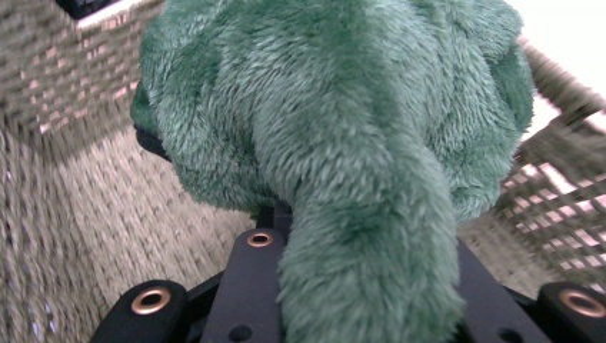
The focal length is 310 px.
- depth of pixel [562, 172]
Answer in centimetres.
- Around 14.2 centimetres.
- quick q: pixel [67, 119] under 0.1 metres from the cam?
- No.
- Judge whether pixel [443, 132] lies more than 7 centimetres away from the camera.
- Yes.
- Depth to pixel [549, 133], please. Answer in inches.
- Around 5.3 inches.
